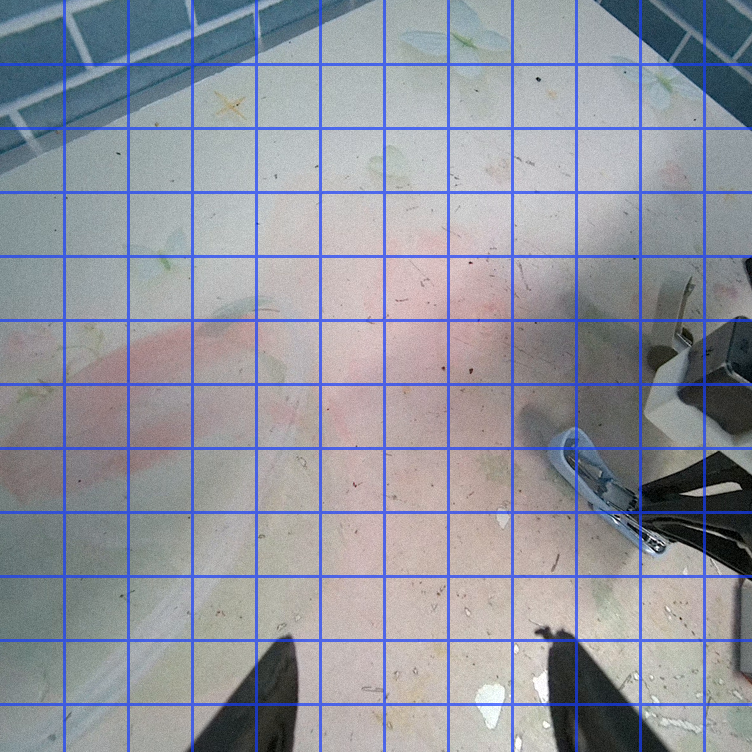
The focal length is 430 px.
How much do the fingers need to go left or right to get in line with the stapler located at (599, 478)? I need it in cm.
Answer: Right 13.0 cm
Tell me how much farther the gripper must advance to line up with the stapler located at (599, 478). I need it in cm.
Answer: Approximately 18.6 cm
